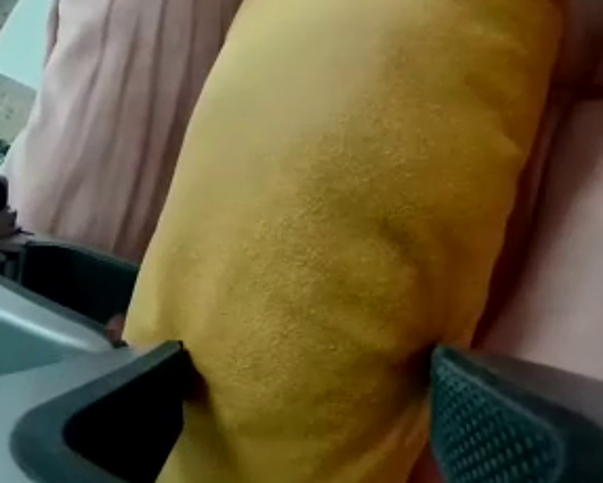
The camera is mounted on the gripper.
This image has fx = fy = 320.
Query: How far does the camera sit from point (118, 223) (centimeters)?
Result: 21.2 centimeters
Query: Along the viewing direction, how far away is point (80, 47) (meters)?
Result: 0.185 meters
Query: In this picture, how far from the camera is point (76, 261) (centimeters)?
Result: 17.2 centimeters
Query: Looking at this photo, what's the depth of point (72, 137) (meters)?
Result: 0.190 meters
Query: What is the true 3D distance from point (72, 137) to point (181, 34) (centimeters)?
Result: 10.8 centimeters
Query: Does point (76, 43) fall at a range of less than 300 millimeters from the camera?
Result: yep
